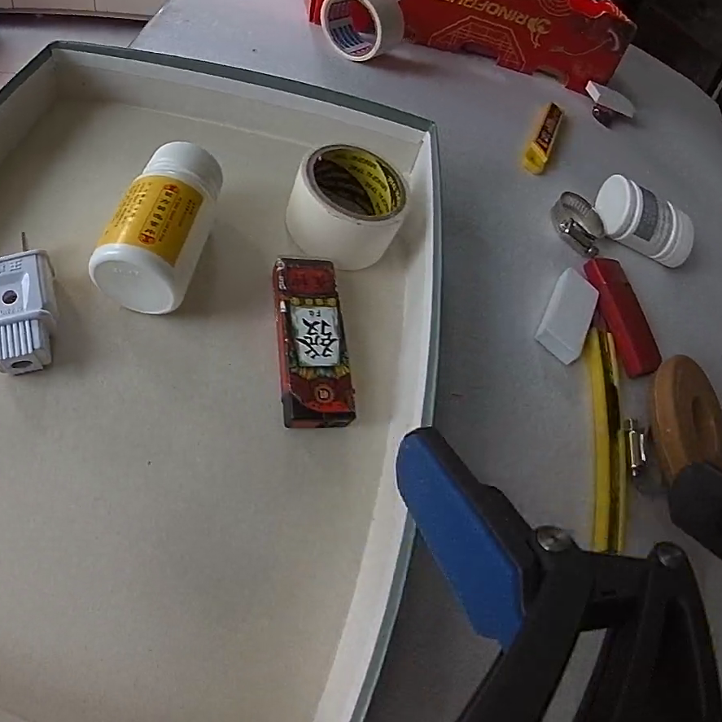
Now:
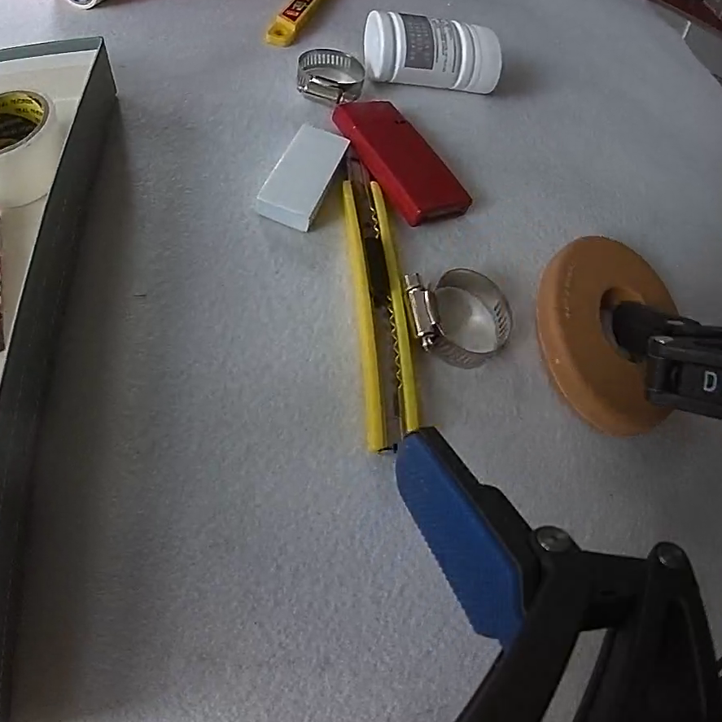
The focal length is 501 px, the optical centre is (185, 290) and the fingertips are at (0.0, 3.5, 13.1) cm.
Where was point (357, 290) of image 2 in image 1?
[599, 425]
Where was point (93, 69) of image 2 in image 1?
[429, 153]
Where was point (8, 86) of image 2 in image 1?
[343, 136]
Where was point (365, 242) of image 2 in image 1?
[606, 387]
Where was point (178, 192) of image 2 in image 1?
[477, 302]
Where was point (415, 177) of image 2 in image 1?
[638, 339]
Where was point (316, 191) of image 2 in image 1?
[581, 334]
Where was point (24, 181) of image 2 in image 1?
[367, 250]
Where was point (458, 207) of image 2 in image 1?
[654, 367]
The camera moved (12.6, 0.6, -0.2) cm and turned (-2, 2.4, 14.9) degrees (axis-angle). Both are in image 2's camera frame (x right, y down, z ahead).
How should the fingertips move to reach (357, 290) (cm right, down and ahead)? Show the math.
Match in image 1: (599, 425)
Lens distortion: too large to triangulate
Depth by eye ~ 17.1 cm
Right of the camera ~ 6.1 cm
Down from the camera ~ 0.0 cm
From the fingertips = (right, down, depth) - fingertips = (6.1, 0.0, 17.1) - (0.0, 3.5, 13.1) = (6.1, -3.5, 4.0) cm
Between the fingers? no
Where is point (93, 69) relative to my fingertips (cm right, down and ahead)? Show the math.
Match in image 1: (429, 153)
Lens distortion: too large to triangulate
Depth by eye ~ 20.3 cm
Right of the camera ~ -4.1 cm
Down from the camera ~ -9.7 cm
From the fingertips = (right, down, depth) - fingertips = (-4.1, -9.7, 20.3) - (0.0, 3.5, 13.1) = (-4.1, -13.2, 7.2) cm
Between the fingers? no
